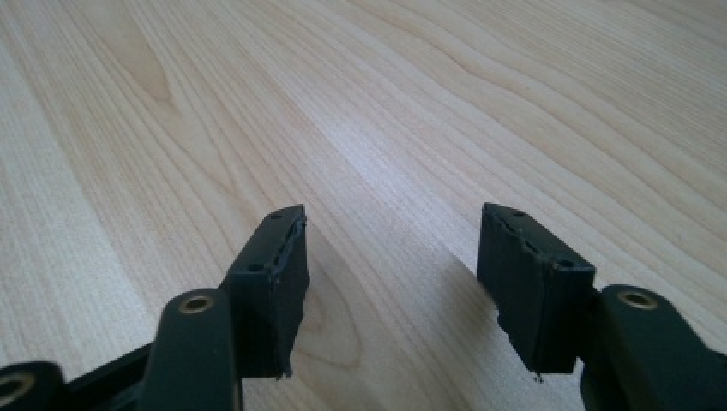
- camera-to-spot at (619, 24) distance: 18 centimeters
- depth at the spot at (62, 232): 11 centimeters
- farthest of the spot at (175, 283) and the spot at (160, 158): The spot at (160, 158)
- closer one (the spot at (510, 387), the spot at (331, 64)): The spot at (510, 387)
